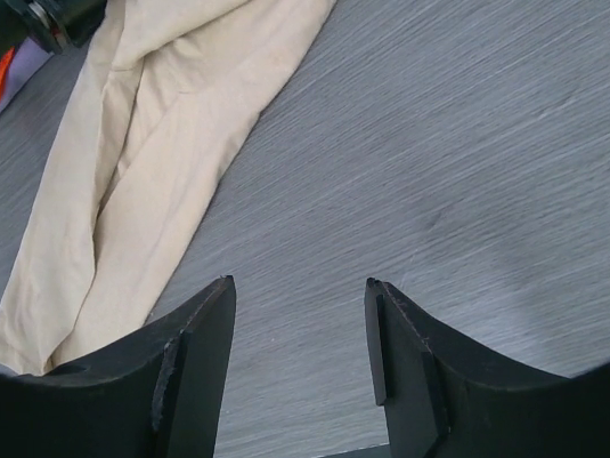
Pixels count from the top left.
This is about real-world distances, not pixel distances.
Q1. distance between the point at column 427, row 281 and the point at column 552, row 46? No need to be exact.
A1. 17 cm

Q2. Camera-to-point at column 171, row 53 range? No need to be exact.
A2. 41 cm

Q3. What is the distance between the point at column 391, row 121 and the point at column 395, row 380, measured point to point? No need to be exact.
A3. 25 cm

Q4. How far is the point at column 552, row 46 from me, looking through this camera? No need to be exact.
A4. 28 cm

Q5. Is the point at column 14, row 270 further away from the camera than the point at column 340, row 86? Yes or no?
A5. yes

